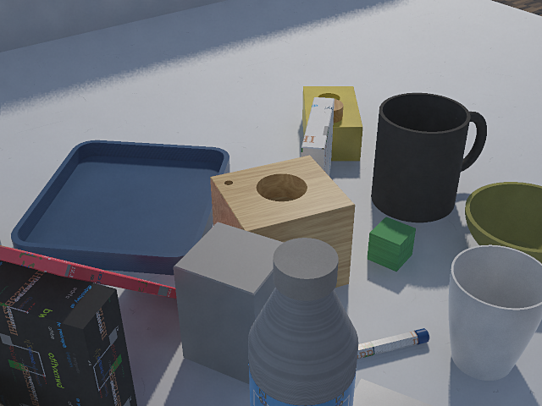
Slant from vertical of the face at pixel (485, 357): 10°
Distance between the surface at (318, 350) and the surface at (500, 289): 22.1 cm
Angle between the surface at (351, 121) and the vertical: 90°
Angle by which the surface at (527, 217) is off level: 49°
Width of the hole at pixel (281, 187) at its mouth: 4.0 cm
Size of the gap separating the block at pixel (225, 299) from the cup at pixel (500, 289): 10.6 cm
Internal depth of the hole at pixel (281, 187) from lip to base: 2.3 cm
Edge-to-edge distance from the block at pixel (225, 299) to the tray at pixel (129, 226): 5.6 cm
